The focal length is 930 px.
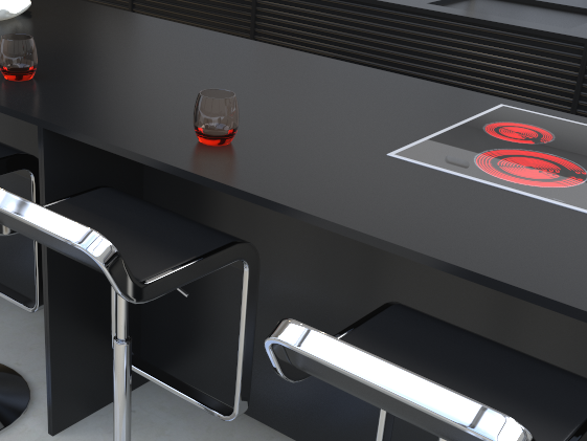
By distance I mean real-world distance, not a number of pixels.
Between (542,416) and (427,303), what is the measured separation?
628 millimetres

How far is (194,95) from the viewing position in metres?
2.28

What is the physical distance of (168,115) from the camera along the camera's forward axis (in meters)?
2.12

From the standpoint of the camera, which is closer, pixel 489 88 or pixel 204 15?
pixel 489 88

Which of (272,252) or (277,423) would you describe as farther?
(277,423)

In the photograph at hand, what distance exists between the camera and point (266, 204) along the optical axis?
171 cm

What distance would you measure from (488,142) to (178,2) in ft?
8.37

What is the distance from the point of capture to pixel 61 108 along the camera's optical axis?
2.11m

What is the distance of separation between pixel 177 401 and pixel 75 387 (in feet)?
1.02

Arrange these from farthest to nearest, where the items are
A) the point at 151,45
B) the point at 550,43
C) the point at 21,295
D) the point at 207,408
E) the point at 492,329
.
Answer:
the point at 550,43, the point at 151,45, the point at 21,295, the point at 207,408, the point at 492,329

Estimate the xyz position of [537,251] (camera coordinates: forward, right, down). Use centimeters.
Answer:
(158, 40, 5)

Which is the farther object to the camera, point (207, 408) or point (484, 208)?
point (207, 408)

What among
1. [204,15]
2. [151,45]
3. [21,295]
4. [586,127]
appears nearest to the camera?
[586,127]

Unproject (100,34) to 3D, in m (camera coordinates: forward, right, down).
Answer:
(2.83, -0.59, -0.57)

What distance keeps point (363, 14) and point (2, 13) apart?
149cm

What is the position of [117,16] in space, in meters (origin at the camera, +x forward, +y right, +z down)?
(3.09, -0.59, -0.68)

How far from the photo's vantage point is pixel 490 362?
4.79 ft

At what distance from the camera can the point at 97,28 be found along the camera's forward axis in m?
2.89

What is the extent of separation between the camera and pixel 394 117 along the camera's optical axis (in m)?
2.23

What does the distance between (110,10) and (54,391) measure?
1.43 m

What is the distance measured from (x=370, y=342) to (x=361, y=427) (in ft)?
2.39

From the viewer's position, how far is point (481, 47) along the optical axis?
3.50 meters

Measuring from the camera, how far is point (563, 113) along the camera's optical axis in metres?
2.37
